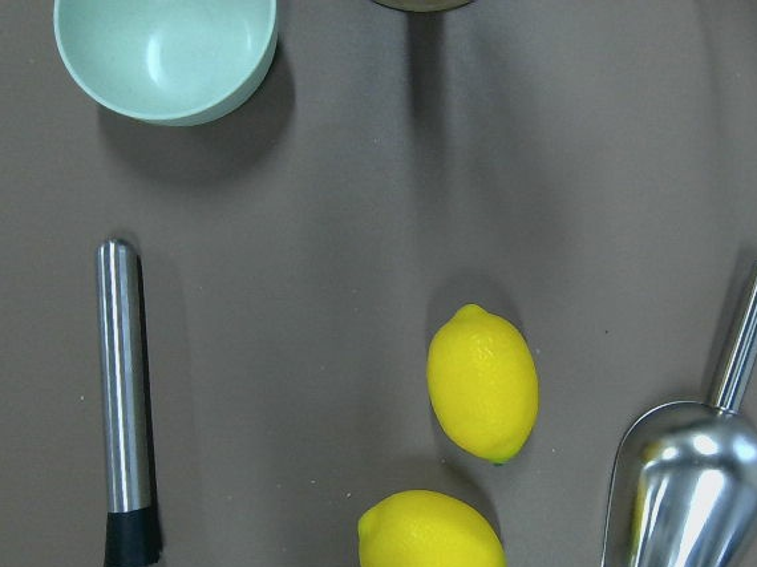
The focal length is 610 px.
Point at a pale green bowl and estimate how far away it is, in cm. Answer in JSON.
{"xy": [173, 63], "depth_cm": 41.2}
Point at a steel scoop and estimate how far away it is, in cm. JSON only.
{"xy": [692, 494], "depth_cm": 36.2}
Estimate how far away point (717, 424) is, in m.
0.37
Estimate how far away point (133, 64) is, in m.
0.40
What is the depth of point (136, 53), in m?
0.41
